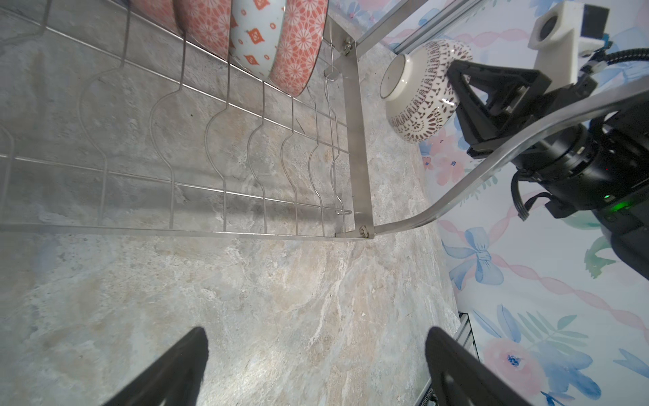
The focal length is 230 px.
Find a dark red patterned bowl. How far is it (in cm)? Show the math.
Position in the image: (421, 95)
Edges: (384, 75), (457, 99)
Size in the image = √((457 − 384)² + (99 − 75)²) = 77 px
Real size ≈ 9.0 cm
Distance from the camera = focal length × real size ÷ size in the image = 230 × 9.0 ÷ 77 = 26.9 cm
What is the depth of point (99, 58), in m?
0.190
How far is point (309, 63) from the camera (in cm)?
20.8
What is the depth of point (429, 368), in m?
0.093
